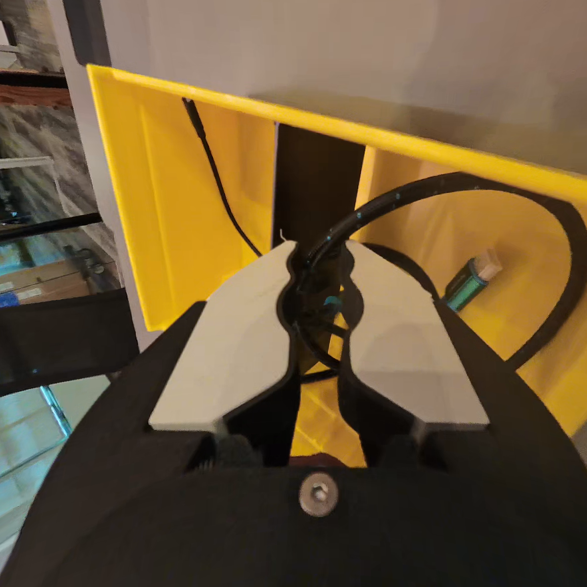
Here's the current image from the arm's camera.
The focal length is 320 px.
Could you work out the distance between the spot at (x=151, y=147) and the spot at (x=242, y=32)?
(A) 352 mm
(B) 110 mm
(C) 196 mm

B

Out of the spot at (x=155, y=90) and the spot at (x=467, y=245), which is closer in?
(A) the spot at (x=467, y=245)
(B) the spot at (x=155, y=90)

A

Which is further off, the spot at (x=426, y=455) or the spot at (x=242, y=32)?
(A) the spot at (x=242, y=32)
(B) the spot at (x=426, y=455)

A

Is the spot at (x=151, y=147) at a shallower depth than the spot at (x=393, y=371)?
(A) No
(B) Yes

A

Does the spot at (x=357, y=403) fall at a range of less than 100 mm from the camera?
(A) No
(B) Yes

B

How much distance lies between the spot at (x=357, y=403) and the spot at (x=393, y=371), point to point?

11 mm

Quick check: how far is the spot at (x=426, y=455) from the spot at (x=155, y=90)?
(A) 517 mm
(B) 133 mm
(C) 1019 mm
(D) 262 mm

D

